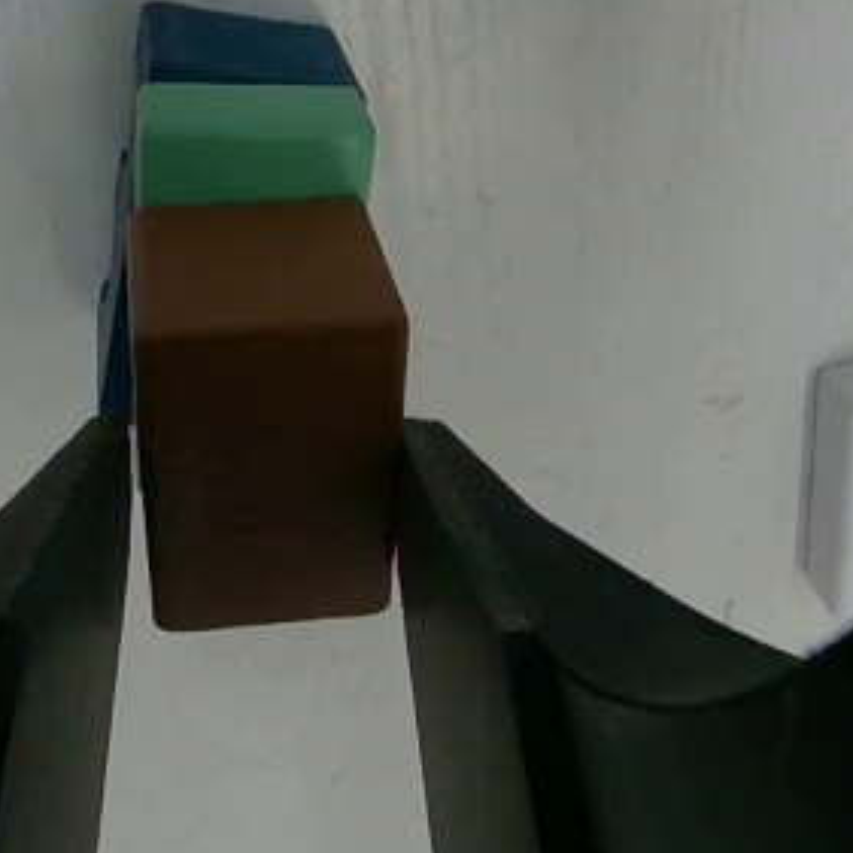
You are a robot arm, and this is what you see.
Q: If the goal is to get the blue block at pixel column 186, row 44 nearer the photo's vertical midline, should I tap its left or right side? Format: JSON
A: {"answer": "left"}
Q: Turn the image a quarter turn counterclockwise. Which of the brown block at pixel column 268, row 314 or the blue block at pixel column 186, row 44 would then be further left? Format: JSON
A: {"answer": "the blue block"}
Q: Should a planner that only sees the right half of the picture be able to grasp the blue block at pixel column 186, row 44? Format: JSON
A: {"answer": "no"}
